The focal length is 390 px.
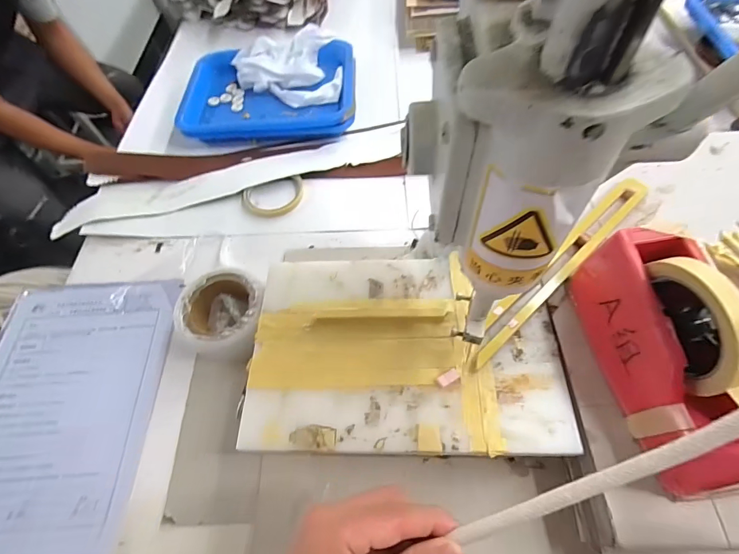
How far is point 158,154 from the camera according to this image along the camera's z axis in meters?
0.61

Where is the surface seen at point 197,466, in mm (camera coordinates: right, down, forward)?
(-174, 192, 392)

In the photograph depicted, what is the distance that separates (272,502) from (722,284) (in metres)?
0.41

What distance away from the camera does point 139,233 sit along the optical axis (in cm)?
54.3

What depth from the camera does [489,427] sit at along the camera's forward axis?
1.111 feet

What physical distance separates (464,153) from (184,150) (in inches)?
21.93

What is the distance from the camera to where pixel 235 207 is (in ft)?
1.83

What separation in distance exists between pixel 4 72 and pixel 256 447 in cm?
112.2

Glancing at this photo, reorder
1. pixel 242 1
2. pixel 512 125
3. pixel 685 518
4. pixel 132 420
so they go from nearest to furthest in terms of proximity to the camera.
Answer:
pixel 512 125 → pixel 685 518 → pixel 132 420 → pixel 242 1

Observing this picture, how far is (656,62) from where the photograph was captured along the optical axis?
150 millimetres

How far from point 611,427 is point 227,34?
3.005 ft

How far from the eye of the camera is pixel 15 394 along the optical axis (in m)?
0.43

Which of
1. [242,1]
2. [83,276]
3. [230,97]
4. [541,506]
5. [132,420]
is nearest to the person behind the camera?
[541,506]

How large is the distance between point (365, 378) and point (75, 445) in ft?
1.06

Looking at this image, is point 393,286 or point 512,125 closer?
point 512,125

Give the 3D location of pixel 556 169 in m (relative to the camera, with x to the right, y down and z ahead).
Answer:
(0.078, -0.045, 0.162)

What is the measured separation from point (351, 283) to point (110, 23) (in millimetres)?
1813

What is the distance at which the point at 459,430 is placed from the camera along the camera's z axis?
339 millimetres

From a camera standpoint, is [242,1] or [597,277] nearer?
[597,277]

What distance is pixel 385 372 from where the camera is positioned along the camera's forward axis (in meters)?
0.37

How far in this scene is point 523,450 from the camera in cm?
32.8

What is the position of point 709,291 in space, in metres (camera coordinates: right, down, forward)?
(0.229, 0.010, 0.260)
